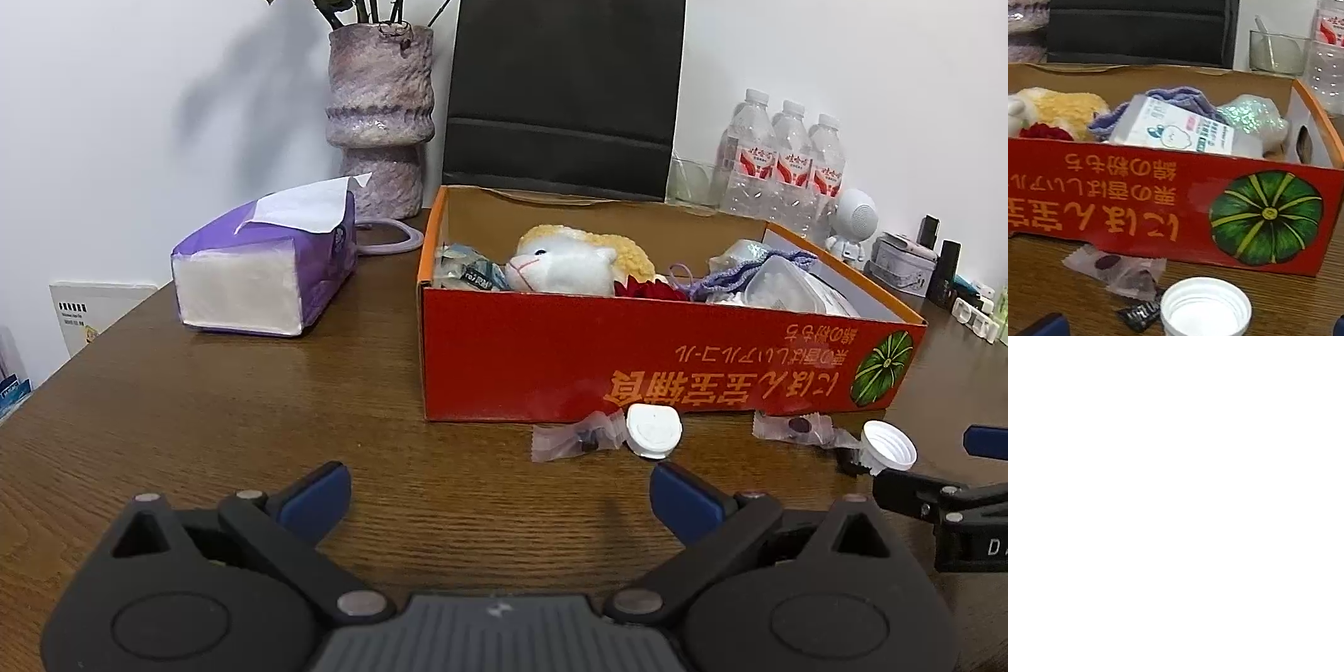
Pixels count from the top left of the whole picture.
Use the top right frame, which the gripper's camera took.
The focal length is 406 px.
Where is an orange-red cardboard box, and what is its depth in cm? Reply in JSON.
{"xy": [1104, 200], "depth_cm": 21.3}
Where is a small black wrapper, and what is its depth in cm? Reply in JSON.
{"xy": [1139, 315], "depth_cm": 18.5}
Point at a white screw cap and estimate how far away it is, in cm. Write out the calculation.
Pixel: (1206, 317)
Opposite edges: (1161, 315), (1251, 318)
Span in the image = √((1251 − 1161)² + (318 − 315)²) = 90 px
Physical span ≈ 4.0 cm
Depth = focal length × physical span ÷ span in the image = 406 × 4.0 ÷ 90 = 18.0 cm
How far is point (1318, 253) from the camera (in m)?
0.220
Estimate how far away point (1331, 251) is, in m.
0.256
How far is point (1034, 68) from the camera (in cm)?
39.6
